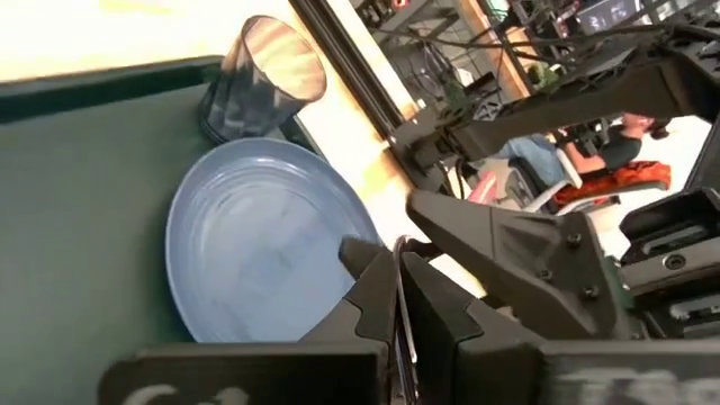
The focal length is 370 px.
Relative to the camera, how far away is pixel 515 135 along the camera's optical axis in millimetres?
500

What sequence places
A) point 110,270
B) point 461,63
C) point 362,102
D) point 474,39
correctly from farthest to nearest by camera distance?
point 461,63 > point 474,39 > point 362,102 > point 110,270

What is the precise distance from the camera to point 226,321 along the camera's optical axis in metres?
0.308

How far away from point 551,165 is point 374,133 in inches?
79.15

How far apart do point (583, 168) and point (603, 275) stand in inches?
91.37

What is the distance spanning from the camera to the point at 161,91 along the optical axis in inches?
13.92

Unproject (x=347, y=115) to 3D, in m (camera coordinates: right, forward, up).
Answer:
(-0.026, 0.579, 0.144)

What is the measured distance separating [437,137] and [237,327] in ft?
1.388

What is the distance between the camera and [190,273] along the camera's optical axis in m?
0.296

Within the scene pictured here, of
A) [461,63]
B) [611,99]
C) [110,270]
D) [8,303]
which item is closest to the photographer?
[8,303]

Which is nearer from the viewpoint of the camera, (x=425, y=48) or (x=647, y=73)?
(x=647, y=73)

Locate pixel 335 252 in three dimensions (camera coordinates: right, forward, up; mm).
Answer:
(-33, 433, -55)

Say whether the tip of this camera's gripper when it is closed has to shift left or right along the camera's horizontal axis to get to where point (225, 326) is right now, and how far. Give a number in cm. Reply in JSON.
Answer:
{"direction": "left", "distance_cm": 12.6}

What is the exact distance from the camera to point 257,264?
14.03 inches

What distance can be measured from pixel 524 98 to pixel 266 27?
1.100ft

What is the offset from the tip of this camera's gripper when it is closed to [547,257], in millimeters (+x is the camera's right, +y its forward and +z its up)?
(70, 48, -3)

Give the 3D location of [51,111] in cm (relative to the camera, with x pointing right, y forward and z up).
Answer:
(-23.9, 27.6, 7.2)

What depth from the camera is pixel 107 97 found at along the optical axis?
1.007 ft

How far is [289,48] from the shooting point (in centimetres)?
35.8

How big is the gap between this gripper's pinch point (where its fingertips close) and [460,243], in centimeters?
3.9

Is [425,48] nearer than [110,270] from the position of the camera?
No

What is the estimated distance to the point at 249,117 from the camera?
0.349 m

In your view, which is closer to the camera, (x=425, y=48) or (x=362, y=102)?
(x=362, y=102)

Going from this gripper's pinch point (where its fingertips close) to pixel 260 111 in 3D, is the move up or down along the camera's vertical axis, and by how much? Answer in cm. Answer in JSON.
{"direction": "up", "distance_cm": 10.7}

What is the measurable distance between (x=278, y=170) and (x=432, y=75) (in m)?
2.674

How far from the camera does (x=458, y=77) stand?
9.525 ft

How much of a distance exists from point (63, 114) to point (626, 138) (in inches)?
98.71
